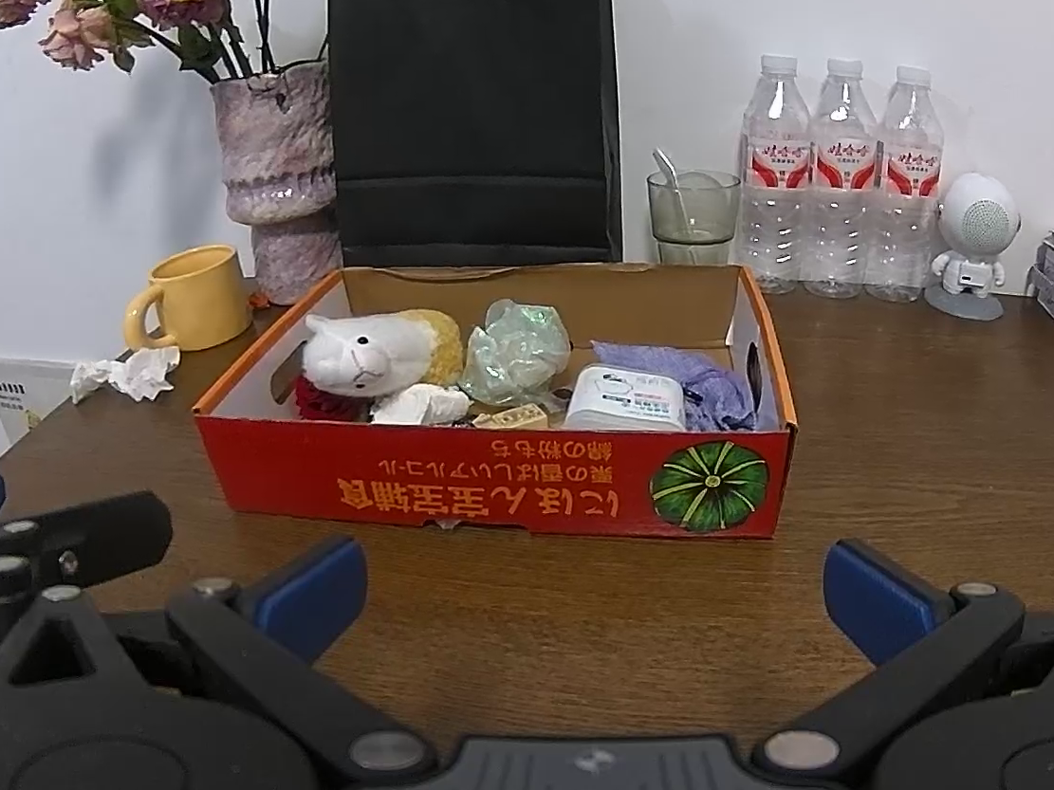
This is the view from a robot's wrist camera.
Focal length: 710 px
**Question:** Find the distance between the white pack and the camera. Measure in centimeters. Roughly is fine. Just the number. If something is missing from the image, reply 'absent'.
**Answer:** 38

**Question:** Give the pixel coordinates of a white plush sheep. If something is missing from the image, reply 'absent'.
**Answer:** (368, 357)

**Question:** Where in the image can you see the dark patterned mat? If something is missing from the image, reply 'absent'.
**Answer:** absent

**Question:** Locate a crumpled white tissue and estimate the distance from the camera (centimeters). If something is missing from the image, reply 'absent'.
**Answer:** (131, 375), 53 centimeters

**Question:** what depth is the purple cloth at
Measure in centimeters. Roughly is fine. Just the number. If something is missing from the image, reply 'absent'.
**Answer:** 46

